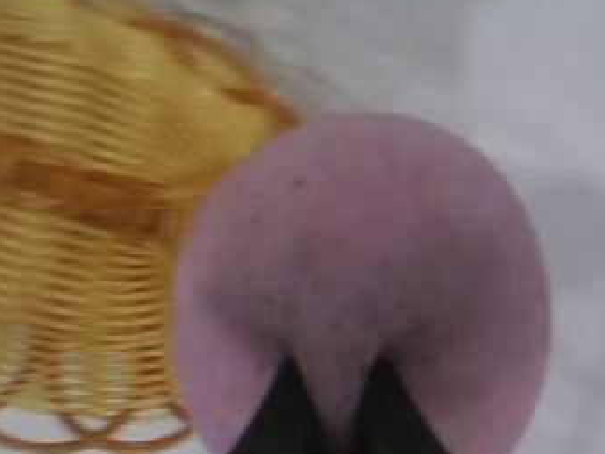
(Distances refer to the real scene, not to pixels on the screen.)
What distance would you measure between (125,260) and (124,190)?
0.020m

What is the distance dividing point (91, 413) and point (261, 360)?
0.475 feet

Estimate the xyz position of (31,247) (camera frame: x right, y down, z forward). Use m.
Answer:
(-0.077, 0.006, 0.263)

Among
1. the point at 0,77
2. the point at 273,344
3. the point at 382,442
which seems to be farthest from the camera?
the point at 0,77

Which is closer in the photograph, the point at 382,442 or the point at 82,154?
the point at 382,442

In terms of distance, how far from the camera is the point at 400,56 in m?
0.259

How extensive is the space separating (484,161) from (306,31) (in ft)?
0.207

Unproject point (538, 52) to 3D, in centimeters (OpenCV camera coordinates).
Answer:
(6.7, -4.9, 25.5)

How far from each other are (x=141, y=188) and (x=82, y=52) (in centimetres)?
4.1

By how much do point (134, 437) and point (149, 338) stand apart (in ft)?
0.088

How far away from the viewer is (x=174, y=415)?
0.834 feet

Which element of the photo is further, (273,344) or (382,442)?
(273,344)

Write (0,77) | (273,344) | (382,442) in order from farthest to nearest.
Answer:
(0,77) → (273,344) → (382,442)

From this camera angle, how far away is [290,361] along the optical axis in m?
0.118

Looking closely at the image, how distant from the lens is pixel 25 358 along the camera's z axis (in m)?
0.259

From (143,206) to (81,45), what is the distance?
0.048 metres

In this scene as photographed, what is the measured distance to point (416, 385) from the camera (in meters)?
0.121

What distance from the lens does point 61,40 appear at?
0.240 meters

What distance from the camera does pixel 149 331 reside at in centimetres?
26.3

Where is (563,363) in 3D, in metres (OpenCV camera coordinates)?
(0.077, 0.041, 0.271)

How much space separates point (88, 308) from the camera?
0.865 feet

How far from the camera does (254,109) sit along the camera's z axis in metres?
0.233

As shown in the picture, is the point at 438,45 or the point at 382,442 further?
the point at 438,45
